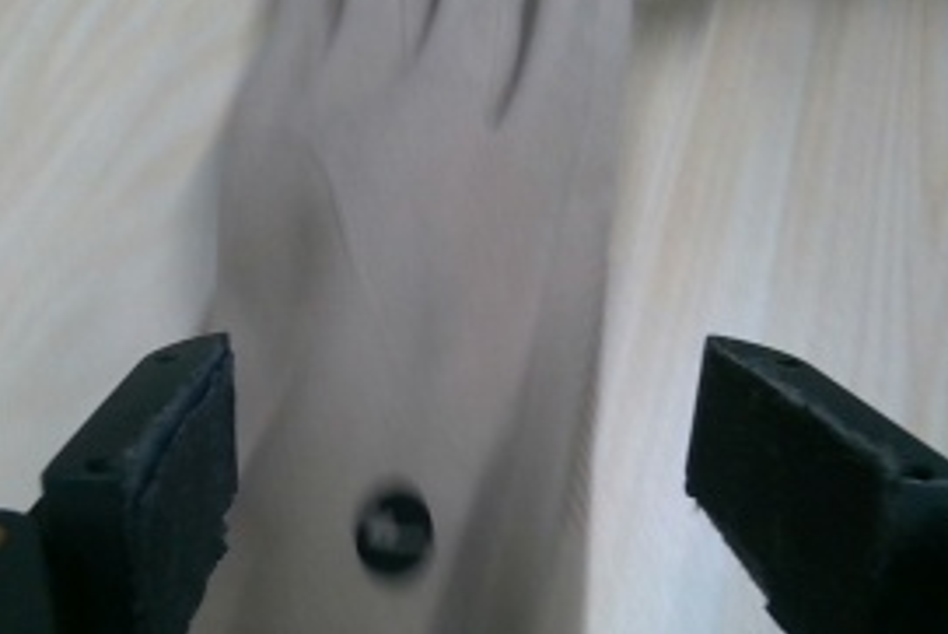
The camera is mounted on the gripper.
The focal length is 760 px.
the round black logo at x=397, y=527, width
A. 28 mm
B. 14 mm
B. 14 mm
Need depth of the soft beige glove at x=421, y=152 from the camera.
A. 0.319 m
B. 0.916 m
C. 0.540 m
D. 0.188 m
D. 0.188 m
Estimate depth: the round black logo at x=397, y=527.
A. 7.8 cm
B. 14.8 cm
B. 14.8 cm
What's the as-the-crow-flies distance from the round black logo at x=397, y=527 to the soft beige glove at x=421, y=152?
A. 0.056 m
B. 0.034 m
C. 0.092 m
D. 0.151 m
C. 0.092 m
